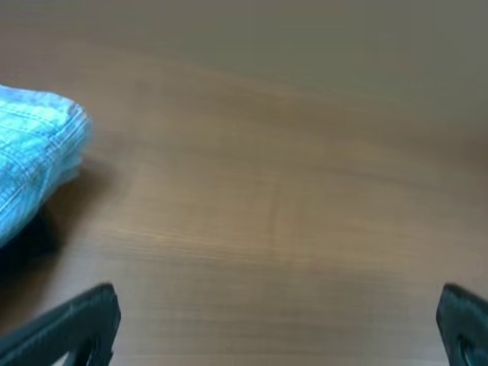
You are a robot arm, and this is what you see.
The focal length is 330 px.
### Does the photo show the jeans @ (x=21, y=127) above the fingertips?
yes

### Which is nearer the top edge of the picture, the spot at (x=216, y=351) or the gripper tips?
the gripper tips

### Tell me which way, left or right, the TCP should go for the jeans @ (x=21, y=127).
left

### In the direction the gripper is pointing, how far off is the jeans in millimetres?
196 mm

